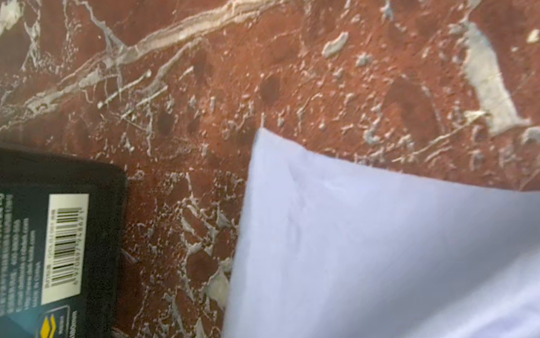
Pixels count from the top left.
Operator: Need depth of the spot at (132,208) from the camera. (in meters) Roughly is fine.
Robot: 0.18 meters
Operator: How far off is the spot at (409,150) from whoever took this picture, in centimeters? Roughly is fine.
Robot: 14 centimeters
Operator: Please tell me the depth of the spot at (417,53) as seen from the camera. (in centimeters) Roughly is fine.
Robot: 14 centimeters
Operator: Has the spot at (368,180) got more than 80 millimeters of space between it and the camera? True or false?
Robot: true
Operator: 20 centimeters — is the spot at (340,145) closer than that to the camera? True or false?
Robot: true
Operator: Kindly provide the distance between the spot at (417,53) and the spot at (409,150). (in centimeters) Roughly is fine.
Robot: 3 centimeters
